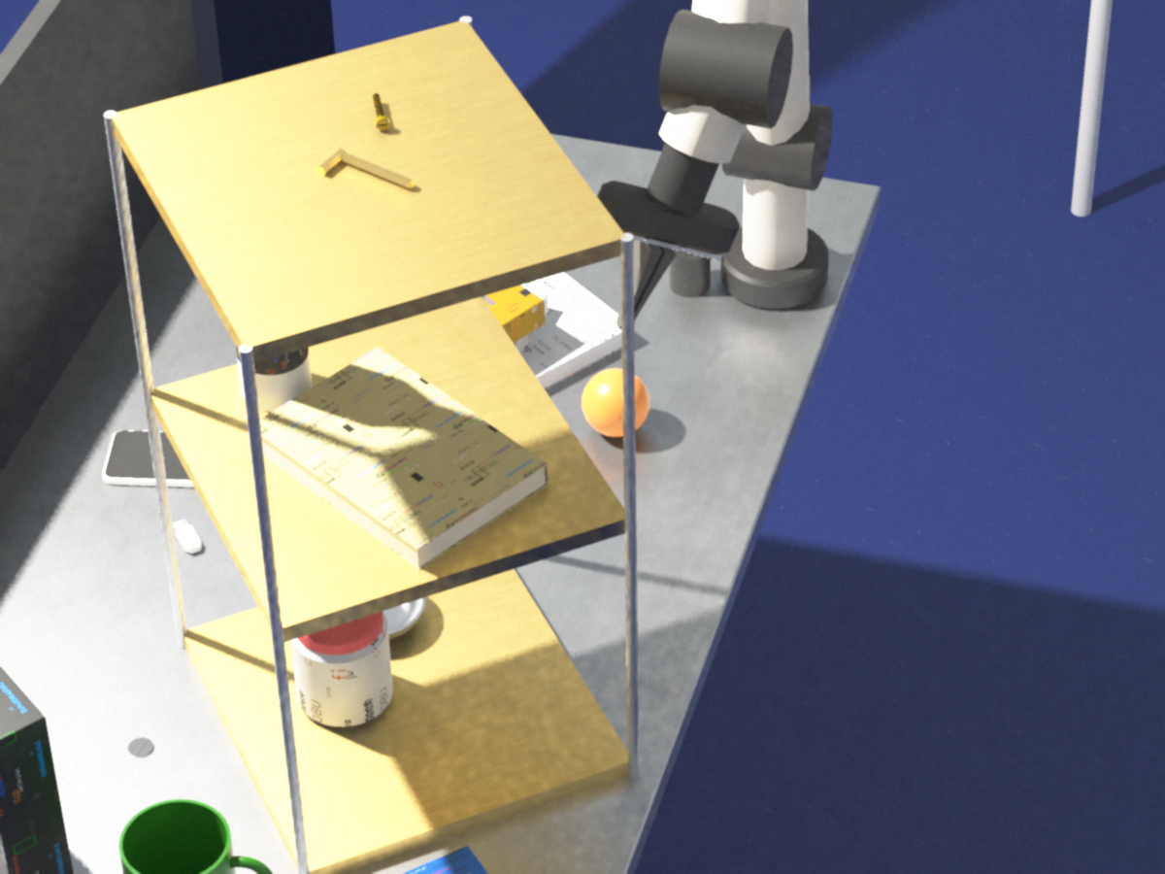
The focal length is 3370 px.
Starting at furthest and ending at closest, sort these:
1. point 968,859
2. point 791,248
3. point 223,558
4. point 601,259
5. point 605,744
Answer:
point 968,859, point 791,248, point 223,558, point 605,744, point 601,259

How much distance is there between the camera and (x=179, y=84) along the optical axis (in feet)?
12.025

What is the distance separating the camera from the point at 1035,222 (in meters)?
4.848

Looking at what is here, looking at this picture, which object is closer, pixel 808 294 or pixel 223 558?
pixel 223 558

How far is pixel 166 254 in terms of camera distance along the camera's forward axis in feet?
11.394

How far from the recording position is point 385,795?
113.54 inches

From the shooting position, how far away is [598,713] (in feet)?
9.685

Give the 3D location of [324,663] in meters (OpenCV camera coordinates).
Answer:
(-0.221, 0.194, 2.888)

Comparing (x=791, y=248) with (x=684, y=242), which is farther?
(x=791, y=248)

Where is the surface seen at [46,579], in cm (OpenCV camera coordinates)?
(-49.5, 13.1, 311.5)

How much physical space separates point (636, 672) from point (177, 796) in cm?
41.8

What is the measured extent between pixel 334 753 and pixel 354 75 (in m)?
0.609

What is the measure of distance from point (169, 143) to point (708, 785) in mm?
1628

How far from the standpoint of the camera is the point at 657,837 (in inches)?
156.84

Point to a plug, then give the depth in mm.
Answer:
(187, 536), 3140 mm

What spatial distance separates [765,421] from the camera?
326.1 cm

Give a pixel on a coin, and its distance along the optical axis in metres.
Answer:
(140, 747), 2.951 metres

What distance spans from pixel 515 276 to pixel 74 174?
1038 millimetres

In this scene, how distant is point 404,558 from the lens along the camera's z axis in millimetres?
2686
